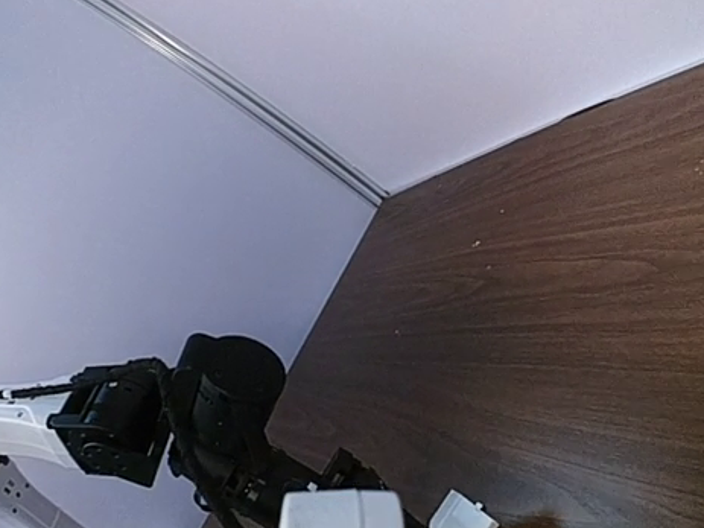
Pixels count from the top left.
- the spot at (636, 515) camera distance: 240mm
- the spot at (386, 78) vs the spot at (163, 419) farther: The spot at (386, 78)
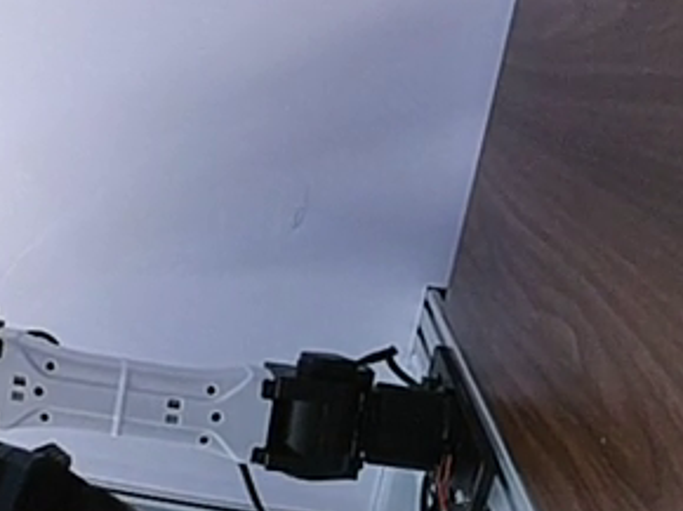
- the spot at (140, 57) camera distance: 713mm
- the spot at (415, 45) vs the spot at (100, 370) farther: The spot at (415, 45)
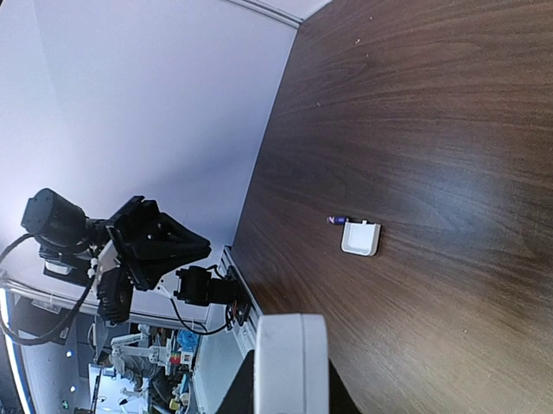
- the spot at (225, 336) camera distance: 709mm
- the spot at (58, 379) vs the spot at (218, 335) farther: The spot at (58, 379)
